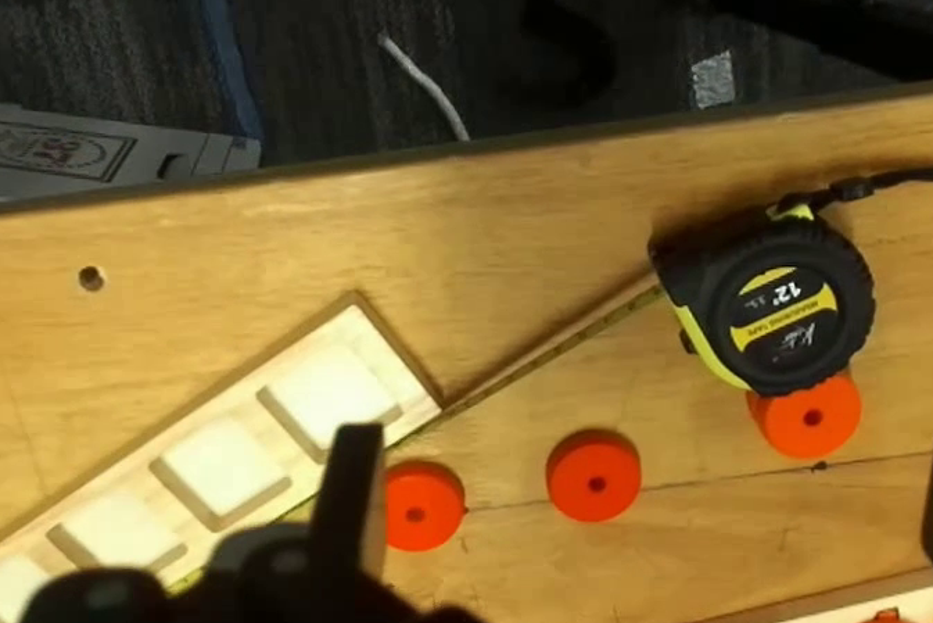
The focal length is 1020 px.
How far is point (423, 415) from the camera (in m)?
0.38
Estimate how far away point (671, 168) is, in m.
0.35
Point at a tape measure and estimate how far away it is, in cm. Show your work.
Position in the image: (764, 275)
Endpoints: (683, 330), (869, 271)
Size in pixels = sqrt((869 - 683)^2 + (330 - 271)^2) = 195 px
True size: about 6.3 cm
Depth = focal length * true size / size in pixels = 1020 * 6.3 / 195 = 33.0 cm
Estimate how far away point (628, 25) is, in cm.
121.4
